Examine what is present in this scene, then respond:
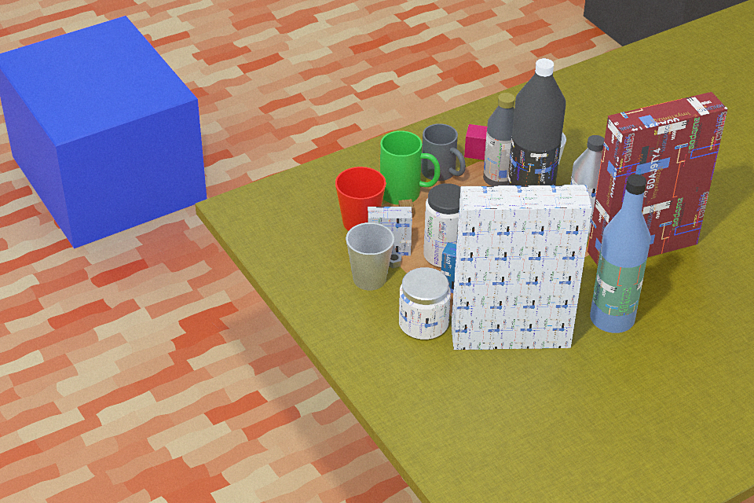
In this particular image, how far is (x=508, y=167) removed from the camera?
2.60m

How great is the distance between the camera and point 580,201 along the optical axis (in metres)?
2.13

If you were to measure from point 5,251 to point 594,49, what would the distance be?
1859 mm

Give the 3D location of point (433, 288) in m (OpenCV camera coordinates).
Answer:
(0.093, 0.060, 2.292)

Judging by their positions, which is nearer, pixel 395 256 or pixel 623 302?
pixel 623 302

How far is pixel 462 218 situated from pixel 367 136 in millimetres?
1830

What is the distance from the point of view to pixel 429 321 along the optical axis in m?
2.30

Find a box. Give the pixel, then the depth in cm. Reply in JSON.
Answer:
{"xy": [518, 266], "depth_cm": 219.7}

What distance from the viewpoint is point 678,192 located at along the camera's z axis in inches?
94.89

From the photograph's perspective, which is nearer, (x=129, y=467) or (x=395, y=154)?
(x=395, y=154)

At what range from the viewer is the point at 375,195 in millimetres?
2465

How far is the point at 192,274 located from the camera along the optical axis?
3519mm

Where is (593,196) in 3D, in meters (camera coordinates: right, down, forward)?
(0.380, -0.097, 2.459)

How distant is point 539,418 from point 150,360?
1.34 metres

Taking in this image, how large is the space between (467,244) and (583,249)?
0.18 metres

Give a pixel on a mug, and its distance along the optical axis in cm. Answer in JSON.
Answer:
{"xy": [404, 166], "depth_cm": 253.0}

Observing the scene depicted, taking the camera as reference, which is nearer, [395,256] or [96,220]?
[395,256]

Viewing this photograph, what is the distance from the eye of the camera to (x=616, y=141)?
7.513ft

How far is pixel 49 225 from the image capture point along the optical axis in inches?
143.60
